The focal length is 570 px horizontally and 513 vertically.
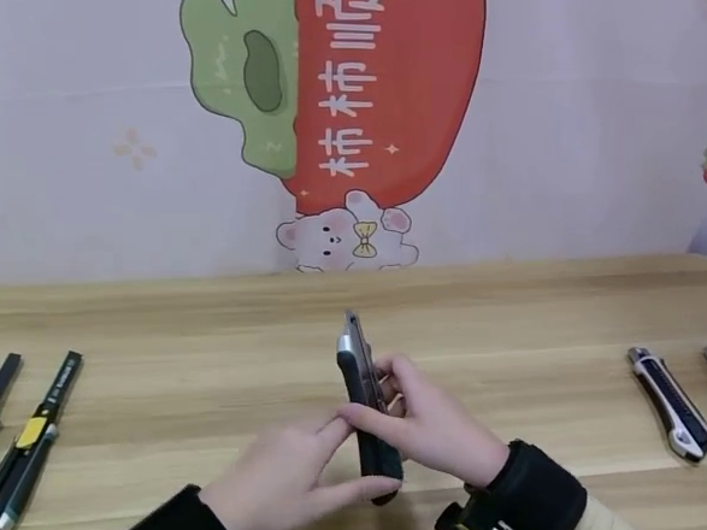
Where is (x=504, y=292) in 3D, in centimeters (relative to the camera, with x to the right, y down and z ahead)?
(19.4, 4.0, 72.4)

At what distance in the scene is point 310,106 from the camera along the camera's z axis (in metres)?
0.625

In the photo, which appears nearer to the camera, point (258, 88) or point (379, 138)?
point (258, 88)

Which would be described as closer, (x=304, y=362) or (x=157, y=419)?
(x=157, y=419)

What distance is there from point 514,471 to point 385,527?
16.0 cm

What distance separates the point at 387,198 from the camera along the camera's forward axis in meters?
0.689

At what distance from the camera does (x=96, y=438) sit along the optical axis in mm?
509

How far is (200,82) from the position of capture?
585 mm

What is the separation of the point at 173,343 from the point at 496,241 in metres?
0.417

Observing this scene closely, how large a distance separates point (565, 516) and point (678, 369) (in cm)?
35.3

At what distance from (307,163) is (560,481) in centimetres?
46.7

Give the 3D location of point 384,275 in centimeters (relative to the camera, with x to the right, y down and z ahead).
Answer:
(3.9, 1.5, 72.6)

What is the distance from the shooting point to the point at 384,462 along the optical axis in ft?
1.258

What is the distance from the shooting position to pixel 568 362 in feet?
1.929

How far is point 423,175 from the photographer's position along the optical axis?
2.190 feet

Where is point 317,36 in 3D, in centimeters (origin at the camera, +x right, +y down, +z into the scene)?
(-3.5, -24.7, 58.5)

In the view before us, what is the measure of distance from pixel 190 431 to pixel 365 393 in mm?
204

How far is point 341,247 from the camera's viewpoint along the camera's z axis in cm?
72.4

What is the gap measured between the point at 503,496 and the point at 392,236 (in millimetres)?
449

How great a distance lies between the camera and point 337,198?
684 mm
